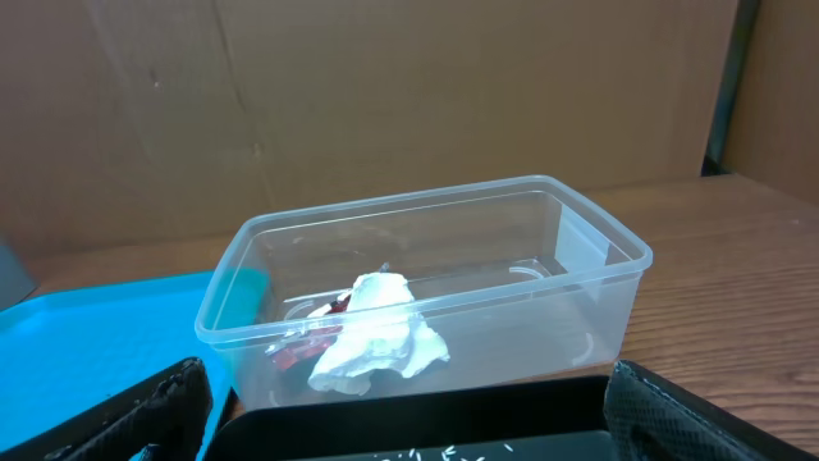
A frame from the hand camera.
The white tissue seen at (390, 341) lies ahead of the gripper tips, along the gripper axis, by 155 millimeters.
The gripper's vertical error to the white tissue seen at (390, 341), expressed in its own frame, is 117 millimeters down.
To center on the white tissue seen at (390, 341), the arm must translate left.
